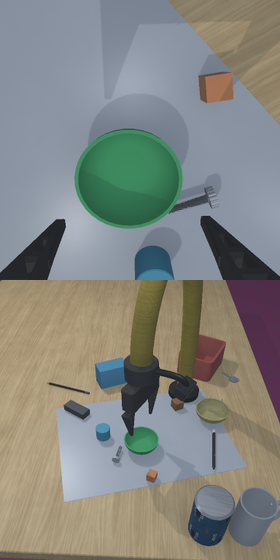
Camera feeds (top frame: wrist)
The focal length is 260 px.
Give me the depth of the cube at pixel (216, 87). Round it. Say it as you would aloud.
=> Twenty centimetres
Tell me how far into the scene the bowl at pixel (128, 178) sits, measured from the camera. Round it. Say it as you would aloud.
=> Twenty-three centimetres
From the camera's point of view, is the surface at (39, 106) more than 10 centimetres away?
=> Yes
Guess how far the bolt at pixel (198, 200) is from the lens. Round it. Say it as you would aloud.
=> Twenty-three centimetres
Estimate how far from the lens the cylinder at pixel (153, 264) is. Round it. Say it as you would aloud.
=> Twenty-three centimetres
Say the depth of the surface at (123, 103). Round it. Say it as you would aloud.
=> Twenty-two centimetres
what is distance of the surface at (195, 204) to the camera
Round it. Say it as you would aloud.
=> Twenty-three centimetres
Compute the norm of the vector from the bolt at pixel (198, 200) to the cylinder at pixel (153, 264). Round it. Say it as you would aloud.
=> Seven centimetres
